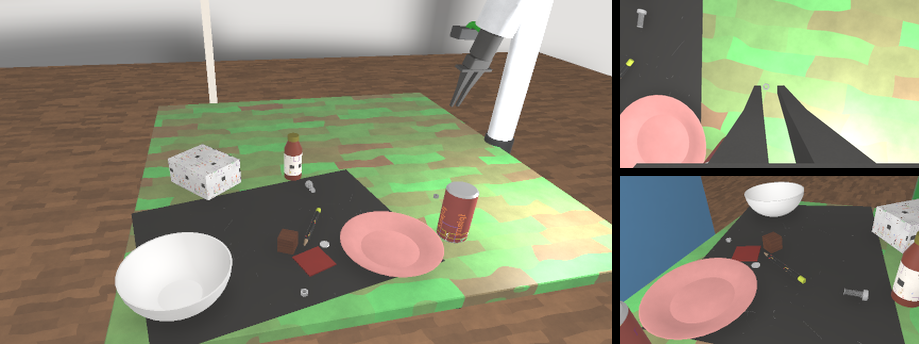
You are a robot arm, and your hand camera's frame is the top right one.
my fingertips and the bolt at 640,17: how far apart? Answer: 15.5 in.
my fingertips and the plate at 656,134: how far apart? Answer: 14.5 in.
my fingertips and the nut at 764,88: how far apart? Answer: 9.2 in.
